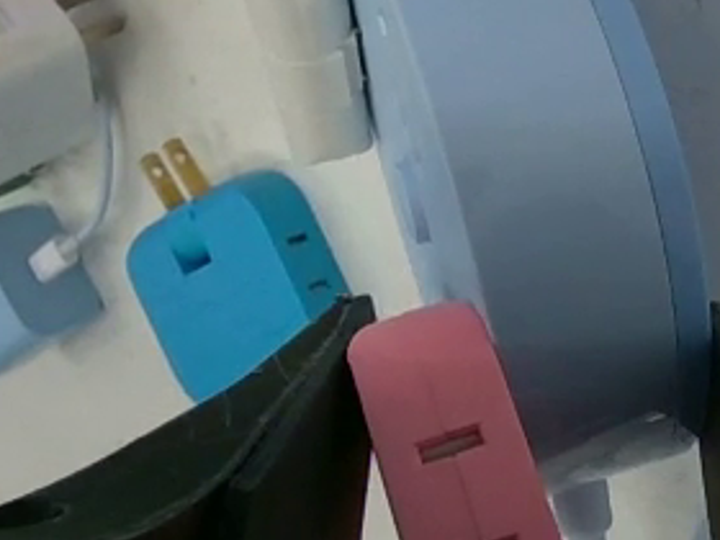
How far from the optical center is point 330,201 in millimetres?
257

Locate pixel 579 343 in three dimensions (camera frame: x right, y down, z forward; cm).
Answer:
(2.6, 0.9, 11.8)

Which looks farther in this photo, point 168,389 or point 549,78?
point 168,389

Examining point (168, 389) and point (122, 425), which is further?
point (122, 425)

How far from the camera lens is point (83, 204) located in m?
0.333

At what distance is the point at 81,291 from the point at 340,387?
239 millimetres

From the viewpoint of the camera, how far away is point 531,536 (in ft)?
0.345

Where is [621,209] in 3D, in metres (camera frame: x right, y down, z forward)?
(0.030, -0.007, 0.113)

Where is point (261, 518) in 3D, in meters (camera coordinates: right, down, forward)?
(-0.008, 0.020, 0.085)

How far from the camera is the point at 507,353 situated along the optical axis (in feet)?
0.388

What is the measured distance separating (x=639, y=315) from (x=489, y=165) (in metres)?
0.025

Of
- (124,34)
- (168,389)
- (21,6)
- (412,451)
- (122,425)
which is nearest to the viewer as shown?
(412,451)

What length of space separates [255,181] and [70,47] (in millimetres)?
56

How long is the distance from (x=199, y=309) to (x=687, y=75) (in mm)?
151

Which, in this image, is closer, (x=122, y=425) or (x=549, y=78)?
(x=549, y=78)

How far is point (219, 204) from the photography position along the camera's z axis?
0.262m

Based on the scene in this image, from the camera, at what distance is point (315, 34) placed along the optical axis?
0.158m

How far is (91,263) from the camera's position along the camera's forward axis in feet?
1.121

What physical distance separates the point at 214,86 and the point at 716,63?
14.1 cm

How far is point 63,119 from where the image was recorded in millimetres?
274

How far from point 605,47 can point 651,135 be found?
1.2 centimetres

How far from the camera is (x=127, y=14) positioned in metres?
0.286

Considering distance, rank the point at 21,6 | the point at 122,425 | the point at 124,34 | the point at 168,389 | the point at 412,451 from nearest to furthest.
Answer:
the point at 412,451 → the point at 21,6 → the point at 124,34 → the point at 168,389 → the point at 122,425
